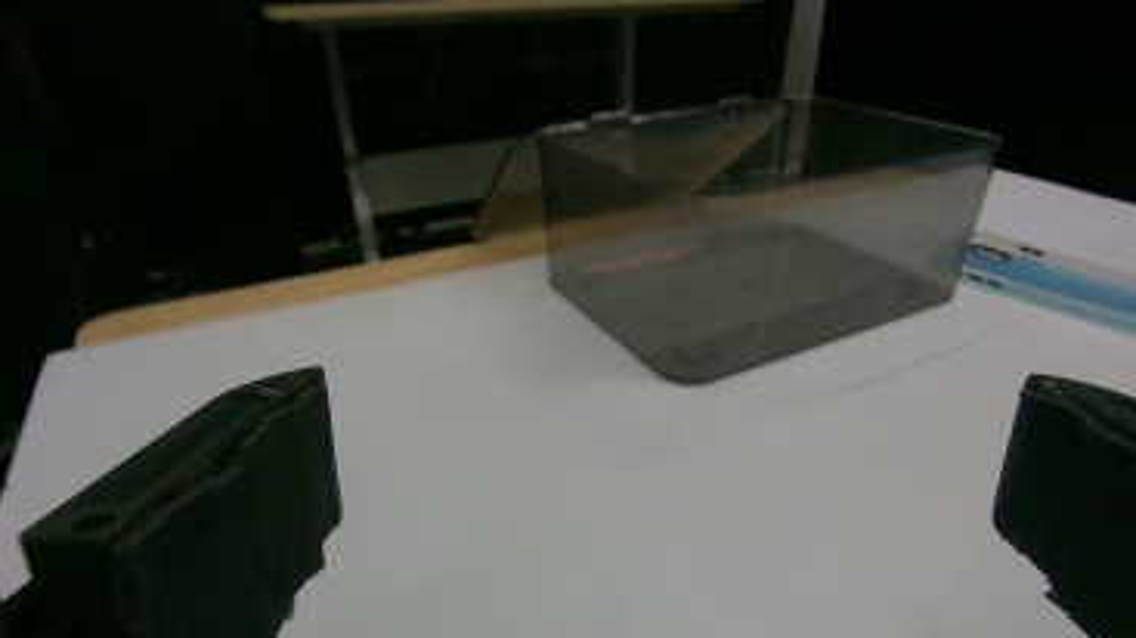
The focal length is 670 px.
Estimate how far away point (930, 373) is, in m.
0.355
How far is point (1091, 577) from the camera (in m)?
0.078
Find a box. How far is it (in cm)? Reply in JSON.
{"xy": [759, 224], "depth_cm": 31.5}
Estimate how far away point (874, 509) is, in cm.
26.8
